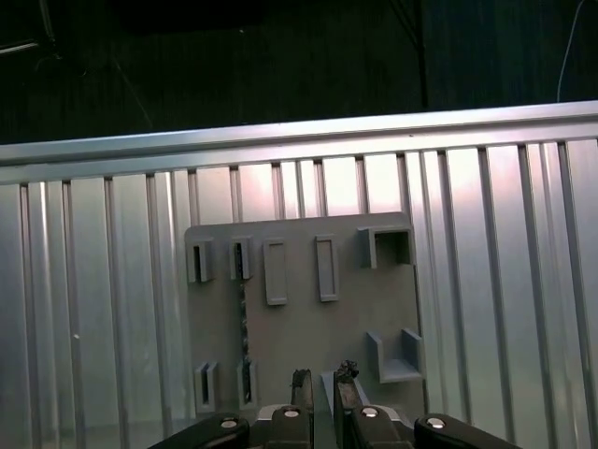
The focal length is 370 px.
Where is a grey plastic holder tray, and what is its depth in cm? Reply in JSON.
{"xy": [331, 299], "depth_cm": 32.7}
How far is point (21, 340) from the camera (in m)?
0.34
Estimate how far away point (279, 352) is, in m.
0.34
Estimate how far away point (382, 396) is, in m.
0.34
